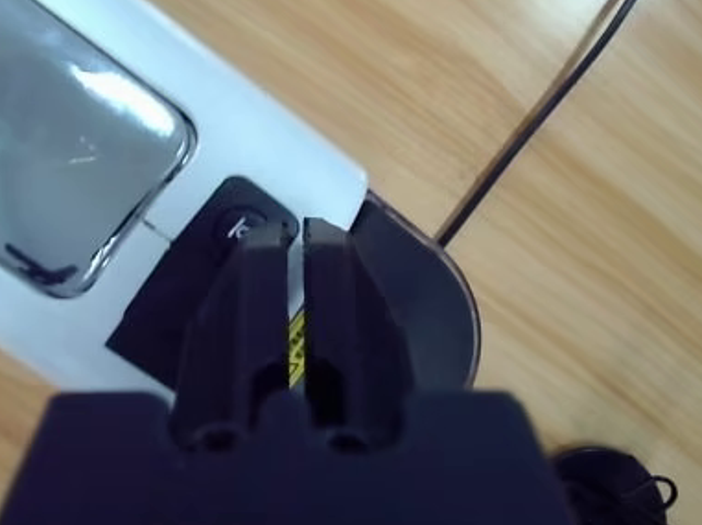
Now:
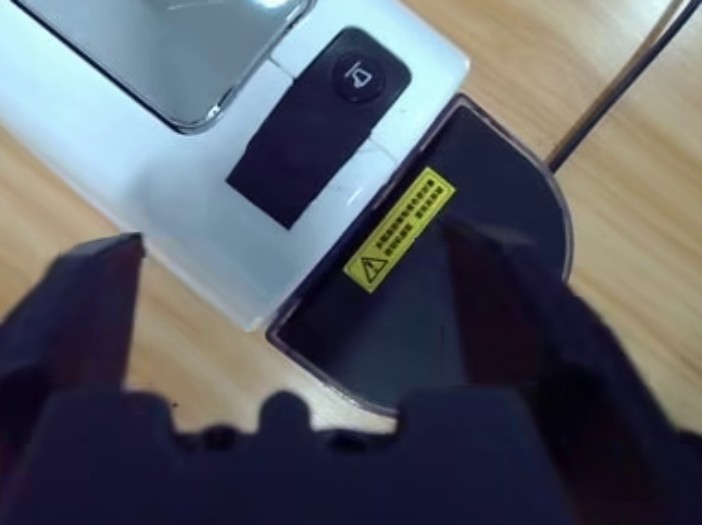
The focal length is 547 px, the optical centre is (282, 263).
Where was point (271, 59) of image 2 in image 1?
[146, 222]
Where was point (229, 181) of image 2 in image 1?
[109, 345]
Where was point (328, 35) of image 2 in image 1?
[208, 190]
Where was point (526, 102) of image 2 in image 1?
[448, 133]
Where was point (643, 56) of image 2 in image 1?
[561, 83]
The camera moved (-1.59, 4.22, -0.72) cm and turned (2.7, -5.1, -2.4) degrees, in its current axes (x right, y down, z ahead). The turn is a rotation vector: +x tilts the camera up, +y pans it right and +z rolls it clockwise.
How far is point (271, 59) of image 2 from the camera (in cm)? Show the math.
Match in image 1: (146, 222)
Lens distortion: small
With the camera's turn undone = (146, 222) rotated by (-2.7, 5.1, 2.4) degrees = (198, 244)
Disparity in y = 244 - 59 = 185 px
Pixels from centre = 244 - 263 = -19 px
Depth = (focal length * move down - pixels from centre * move ahead) / disparity = (547 * 4.22 - (-19) * (-0.72)) / 185 = (2308.34 - 13.68) / 185 = 2294.66 / 185 = 12.4 cm
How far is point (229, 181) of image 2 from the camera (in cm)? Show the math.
Match in image 1: (109, 345)
Lens distortion: small
With the camera's turn undone = (109, 345) rotated by (-2.7, 5.1, 2.4) degrees = (156, 363)
Disparity in y = 363 - 181 = 182 px
Pixels from centre = 363 - 263 = 100 px
Depth = (focal length * move down - pixels from centre * move ahead) / disparity = (547 * 4.22 - 100 * (-0.72)) / 182 = (2308.34 - (-72)) / 182 = 2380.34 / 182 = 13.1 cm
